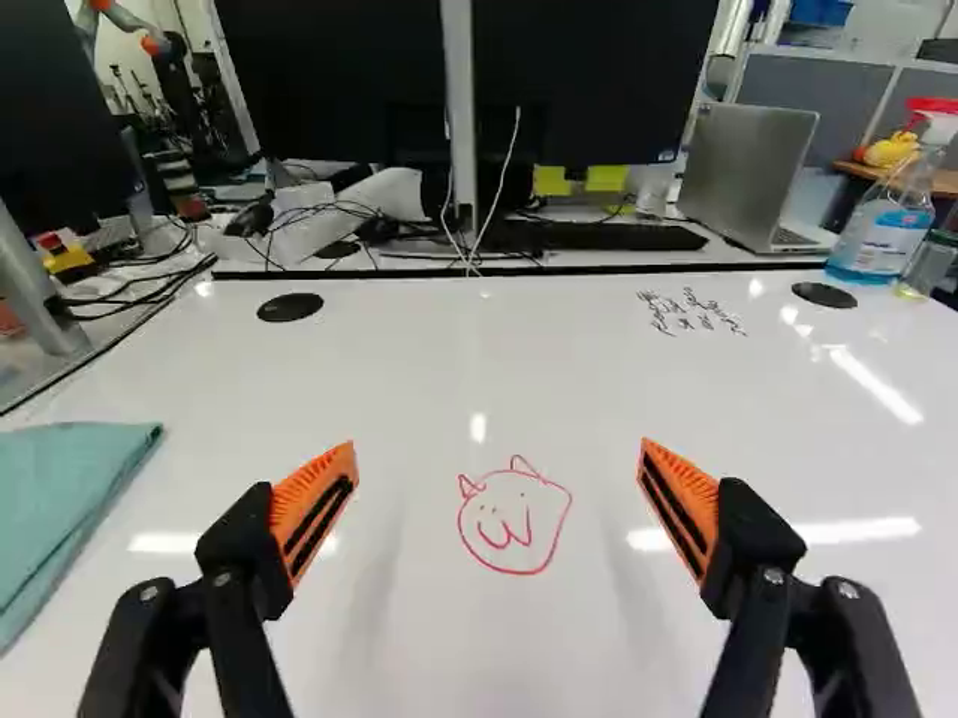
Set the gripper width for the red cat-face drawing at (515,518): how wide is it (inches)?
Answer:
3.3
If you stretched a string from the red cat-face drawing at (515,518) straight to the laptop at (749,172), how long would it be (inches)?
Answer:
30.7
